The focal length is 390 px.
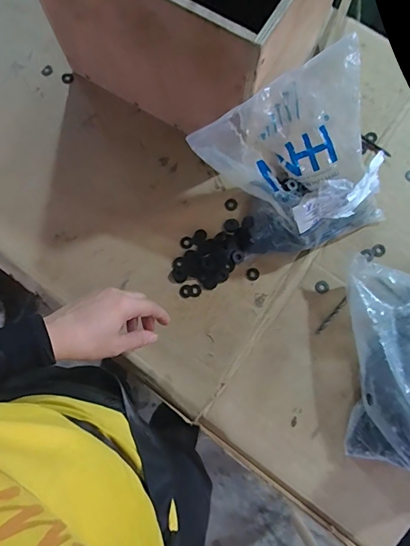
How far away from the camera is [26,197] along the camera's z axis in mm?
604

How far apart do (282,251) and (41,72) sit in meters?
0.49

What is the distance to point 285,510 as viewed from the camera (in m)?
1.25

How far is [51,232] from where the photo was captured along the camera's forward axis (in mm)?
586

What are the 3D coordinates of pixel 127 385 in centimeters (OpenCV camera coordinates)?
(-25.4, 37.2, 130.0)

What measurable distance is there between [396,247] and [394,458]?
0.960 ft

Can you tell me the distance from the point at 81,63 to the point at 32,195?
0.22 metres

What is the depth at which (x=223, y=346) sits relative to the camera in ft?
1.80

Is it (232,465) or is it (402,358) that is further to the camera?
(232,465)

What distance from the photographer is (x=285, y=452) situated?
20.43 inches

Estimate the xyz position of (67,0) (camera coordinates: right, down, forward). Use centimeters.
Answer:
(-16.6, -32.9, 47.5)

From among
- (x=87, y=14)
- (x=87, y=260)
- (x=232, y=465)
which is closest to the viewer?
(x=87, y=14)

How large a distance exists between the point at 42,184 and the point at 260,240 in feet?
1.14

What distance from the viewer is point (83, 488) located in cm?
27.7

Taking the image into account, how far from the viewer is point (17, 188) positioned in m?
0.61

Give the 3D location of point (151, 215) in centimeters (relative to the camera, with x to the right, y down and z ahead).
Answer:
(-8.1, -8.7, 59.7)

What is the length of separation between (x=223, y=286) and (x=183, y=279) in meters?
0.06

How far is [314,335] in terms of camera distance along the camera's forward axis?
558mm

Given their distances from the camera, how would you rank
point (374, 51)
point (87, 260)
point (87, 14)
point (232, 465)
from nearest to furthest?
point (87, 14) < point (87, 260) < point (374, 51) < point (232, 465)

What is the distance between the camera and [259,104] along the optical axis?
0.47 metres

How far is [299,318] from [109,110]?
1.452 feet

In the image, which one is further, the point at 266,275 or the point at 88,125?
the point at 88,125
